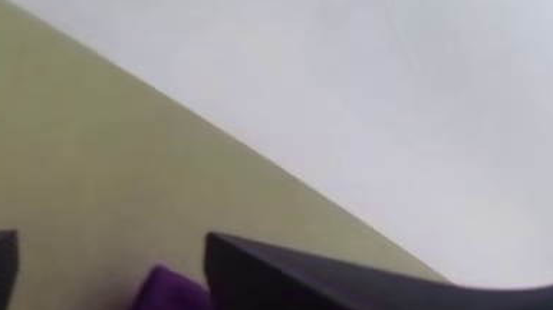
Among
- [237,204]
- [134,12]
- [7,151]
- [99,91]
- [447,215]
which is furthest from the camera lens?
[447,215]

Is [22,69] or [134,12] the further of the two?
[134,12]

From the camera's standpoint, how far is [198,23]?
28.1cm

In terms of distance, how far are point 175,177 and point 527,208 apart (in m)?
0.390

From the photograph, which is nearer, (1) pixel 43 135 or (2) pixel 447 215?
(1) pixel 43 135

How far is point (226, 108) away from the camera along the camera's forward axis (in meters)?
0.321

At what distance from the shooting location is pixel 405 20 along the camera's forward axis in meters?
0.302

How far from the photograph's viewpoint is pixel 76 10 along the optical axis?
0.856ft

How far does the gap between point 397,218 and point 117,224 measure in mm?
277

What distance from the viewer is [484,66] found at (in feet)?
1.081

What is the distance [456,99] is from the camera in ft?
1.148

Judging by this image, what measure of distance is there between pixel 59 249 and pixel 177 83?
15.8 cm

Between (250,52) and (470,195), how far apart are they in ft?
0.807

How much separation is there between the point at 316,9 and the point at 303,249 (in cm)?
13.7

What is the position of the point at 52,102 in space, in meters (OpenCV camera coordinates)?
(-0.089, -0.021, 0.183)

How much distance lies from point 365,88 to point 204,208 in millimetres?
157

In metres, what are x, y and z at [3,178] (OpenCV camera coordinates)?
(-0.099, 0.010, 0.161)

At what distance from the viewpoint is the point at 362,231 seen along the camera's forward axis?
298 mm

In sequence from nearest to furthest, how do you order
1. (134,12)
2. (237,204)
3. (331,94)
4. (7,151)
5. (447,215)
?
1. (7,151)
2. (237,204)
3. (134,12)
4. (331,94)
5. (447,215)

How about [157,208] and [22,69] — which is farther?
[157,208]

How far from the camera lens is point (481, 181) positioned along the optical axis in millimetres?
411

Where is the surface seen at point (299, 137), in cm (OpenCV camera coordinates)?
(1.6, -1.2, 34.6)

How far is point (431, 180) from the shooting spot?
395 mm
